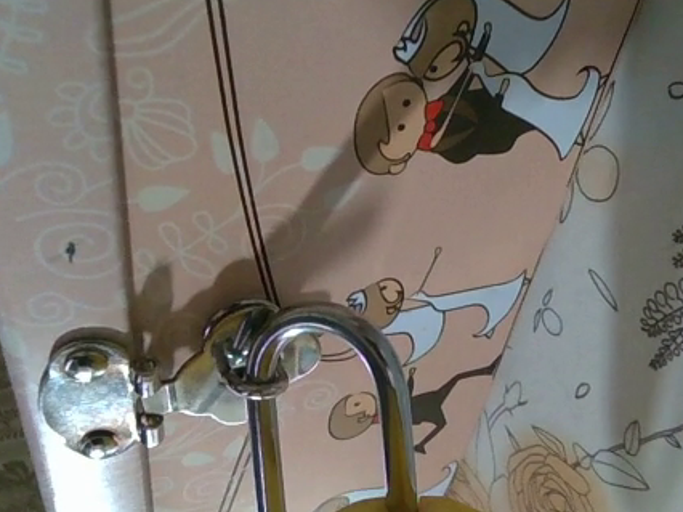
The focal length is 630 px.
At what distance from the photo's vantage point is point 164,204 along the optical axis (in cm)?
7.8

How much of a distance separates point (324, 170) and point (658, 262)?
0.050 meters

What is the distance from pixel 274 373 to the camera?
3.63 inches

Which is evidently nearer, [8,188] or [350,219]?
[8,188]

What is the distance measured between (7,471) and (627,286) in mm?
686

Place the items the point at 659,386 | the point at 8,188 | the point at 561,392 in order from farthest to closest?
the point at 561,392
the point at 659,386
the point at 8,188

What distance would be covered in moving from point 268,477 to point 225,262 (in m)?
0.034

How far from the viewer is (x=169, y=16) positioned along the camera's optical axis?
0.066 m

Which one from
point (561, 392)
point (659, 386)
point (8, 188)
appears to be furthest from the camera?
point (561, 392)

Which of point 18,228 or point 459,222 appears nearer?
point 18,228

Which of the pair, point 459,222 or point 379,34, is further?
point 459,222

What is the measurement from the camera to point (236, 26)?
0.070 meters

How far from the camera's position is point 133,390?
89 mm

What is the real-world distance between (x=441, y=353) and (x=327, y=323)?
0.127ft

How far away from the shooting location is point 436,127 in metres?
0.089

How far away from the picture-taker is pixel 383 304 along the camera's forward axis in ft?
0.344

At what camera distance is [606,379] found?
100 millimetres

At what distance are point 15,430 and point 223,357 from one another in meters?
0.658

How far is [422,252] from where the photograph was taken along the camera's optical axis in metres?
0.103

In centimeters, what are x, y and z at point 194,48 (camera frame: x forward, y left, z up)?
(6.9, 1.5, 2.2)

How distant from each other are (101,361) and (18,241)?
0.020 metres

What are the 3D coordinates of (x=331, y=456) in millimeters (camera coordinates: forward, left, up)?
(118, 2, -38)

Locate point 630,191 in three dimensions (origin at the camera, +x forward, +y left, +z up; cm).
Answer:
(9.2, -4.4, 1.0)
